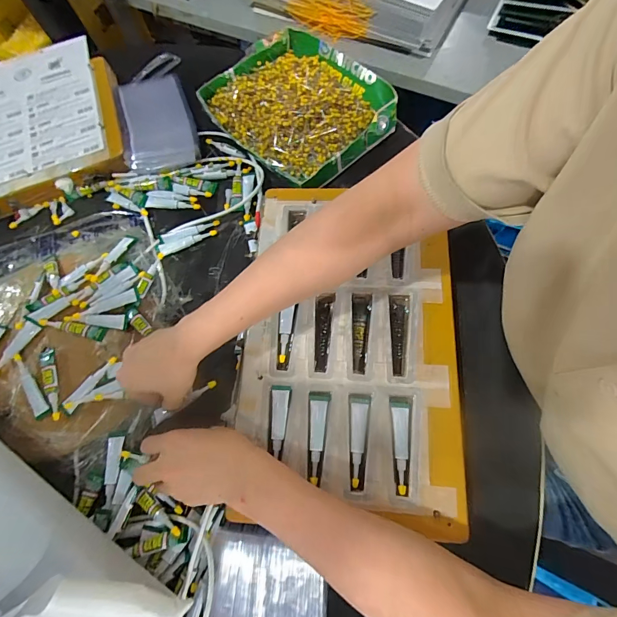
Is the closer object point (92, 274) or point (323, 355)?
point (323, 355)

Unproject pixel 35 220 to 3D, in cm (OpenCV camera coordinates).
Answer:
(-40.4, -13.1, 52.7)

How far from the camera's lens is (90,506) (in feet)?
1.22

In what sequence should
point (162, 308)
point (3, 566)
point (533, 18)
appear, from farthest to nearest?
point (533, 18) → point (162, 308) → point (3, 566)

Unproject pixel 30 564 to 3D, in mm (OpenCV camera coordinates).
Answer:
(-236, 218, 302)

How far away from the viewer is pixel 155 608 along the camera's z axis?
28.4 cm

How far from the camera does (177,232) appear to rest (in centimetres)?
48.0

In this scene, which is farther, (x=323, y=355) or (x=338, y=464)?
(x=323, y=355)

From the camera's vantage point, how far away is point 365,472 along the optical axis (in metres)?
0.34

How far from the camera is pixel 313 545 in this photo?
25.6 cm

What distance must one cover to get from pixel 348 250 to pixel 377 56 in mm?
482

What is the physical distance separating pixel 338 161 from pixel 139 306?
0.33 meters

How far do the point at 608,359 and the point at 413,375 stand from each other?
18.2 centimetres

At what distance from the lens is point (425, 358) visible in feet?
1.22

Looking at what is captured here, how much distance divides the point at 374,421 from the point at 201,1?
2.565 ft

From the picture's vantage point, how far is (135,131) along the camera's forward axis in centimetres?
53.2

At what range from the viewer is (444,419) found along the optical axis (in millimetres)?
348

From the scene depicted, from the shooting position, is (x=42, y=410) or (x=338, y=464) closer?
(x=338, y=464)

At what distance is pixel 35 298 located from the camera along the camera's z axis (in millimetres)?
454

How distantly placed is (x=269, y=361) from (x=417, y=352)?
15.8 centimetres

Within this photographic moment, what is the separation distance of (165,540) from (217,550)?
2.07 inches

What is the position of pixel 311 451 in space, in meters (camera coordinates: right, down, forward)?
(0.003, 0.142, 0.352)

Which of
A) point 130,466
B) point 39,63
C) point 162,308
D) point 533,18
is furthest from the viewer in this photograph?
point 39,63
